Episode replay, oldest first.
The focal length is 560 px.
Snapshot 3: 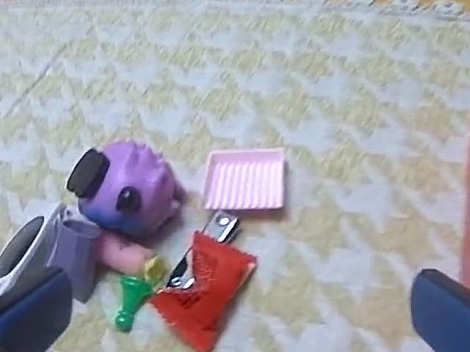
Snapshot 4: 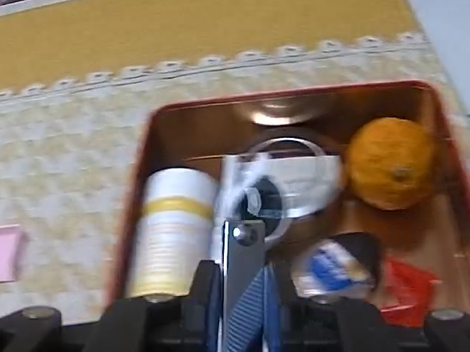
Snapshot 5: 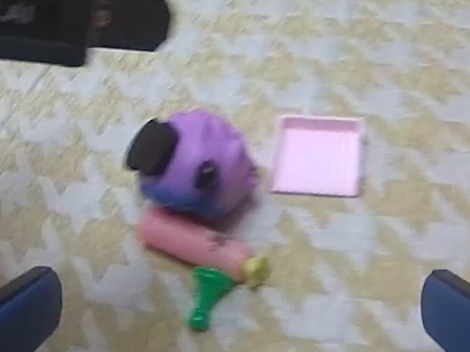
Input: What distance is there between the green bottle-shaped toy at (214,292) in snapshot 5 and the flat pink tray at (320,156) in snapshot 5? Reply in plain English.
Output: From the green bottle-shaped toy at (214,292) in snapshot 5 to the flat pink tray at (320,156) in snapshot 5 it is 8.9 cm.
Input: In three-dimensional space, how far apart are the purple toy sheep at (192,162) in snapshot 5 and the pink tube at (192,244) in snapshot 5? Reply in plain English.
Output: The direct distance between the purple toy sheep at (192,162) in snapshot 5 and the pink tube at (192,244) in snapshot 5 works out to 3.6 cm.
